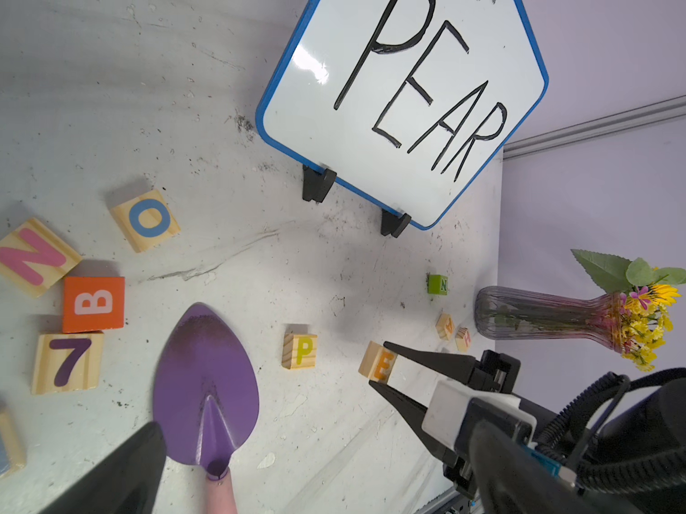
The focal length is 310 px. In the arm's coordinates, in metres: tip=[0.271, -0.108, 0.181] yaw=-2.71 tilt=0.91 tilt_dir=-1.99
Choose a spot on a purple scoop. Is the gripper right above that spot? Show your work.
Purple scoop: pixel (207, 398)
Spot straight below the gripper: (158, 359)
Gap right in the image ≈ 0.025 m
Gap up in the image ≈ -0.025 m
Image right, in the arm's axes = (cos(yaw), sin(yaw)) = (cos(-2.71), sin(-2.71)) = (-0.908, -0.418)
Image up, in the arm's axes = (-sin(yaw), cos(yaw)) = (0.418, -0.908)
Move = gap right × image right + gap up × image up = 0.025 × (-0.908, -0.418) + (-0.025) × (0.418, -0.908) = (-0.033, 0.012) m
Target = tip + move = (0.271, -0.108) + (-0.033, 0.012) = (0.238, -0.096) m
Length of the move = √((-0.033)² + 0.012²) = 0.035 m
Lined up (within 0.02 m)? 0.035 ≥ 0.02, so no
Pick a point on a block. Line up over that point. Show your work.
Block: pixel (31, 256)
Spot straight below the gripper: (158, 359)
Gap right in the image ≈ -0.067 m
Gap up in the image ≈ 0.062 m
Image right, in the arm's axes = (cos(yaw), sin(yaw)) = (cos(-2.71), sin(-2.71)) = (-0.908, -0.418)
Image up, in the arm's axes = (-sin(yaw), cos(yaw)) = (0.418, -0.908)
Move = gap right × image right + gap up × image up = -0.067 × (-0.908, -0.418) + 0.062 × (0.418, -0.908) = (0.087, -0.028) m
Target = tip + move = (0.271, -0.108) + (0.087, -0.028) = (0.358, -0.136) m
Length of the move = √(0.087² + (-0.028)²) = 0.091 m
Lined up before the move (within 0.02 m)? 0.091 ≥ 0.02, so no
